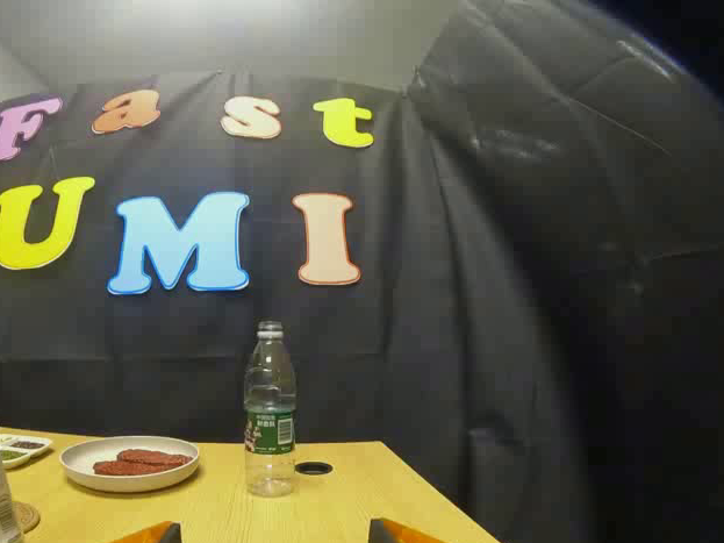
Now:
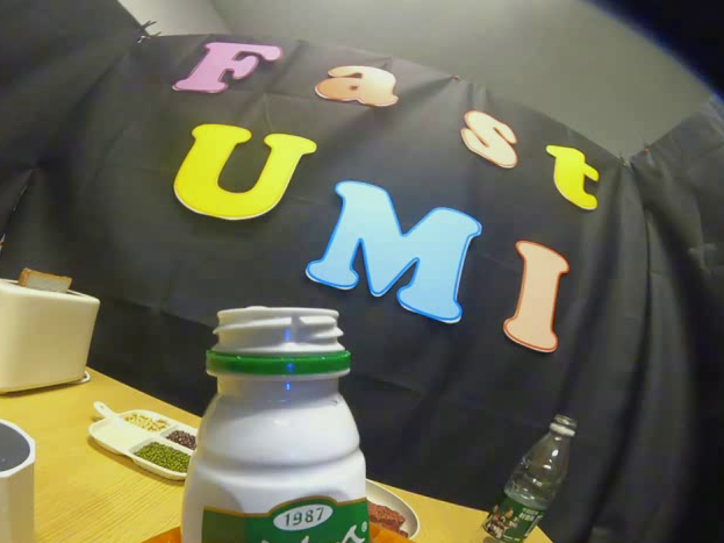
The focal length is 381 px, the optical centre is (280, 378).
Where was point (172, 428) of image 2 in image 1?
[15, 438]
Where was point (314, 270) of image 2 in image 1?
[114, 285]
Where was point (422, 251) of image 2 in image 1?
[199, 237]
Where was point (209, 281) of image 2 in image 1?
[35, 324]
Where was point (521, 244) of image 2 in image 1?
[297, 199]
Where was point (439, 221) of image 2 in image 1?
[210, 206]
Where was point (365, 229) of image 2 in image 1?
[147, 236]
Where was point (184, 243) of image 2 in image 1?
[9, 298]
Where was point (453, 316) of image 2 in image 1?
[242, 282]
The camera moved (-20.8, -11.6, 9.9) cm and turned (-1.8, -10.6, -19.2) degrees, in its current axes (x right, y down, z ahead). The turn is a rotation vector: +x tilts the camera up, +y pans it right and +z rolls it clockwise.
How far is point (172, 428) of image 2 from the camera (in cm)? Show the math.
Same point in image 1: (15, 438)
Lens distortion: too large to triangulate
Depth by eye ≈ 50.4 cm
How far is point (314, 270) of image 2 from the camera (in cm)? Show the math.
Same point in image 1: (114, 285)
Lens distortion: too large to triangulate
Depth by eye ≈ 77.3 cm
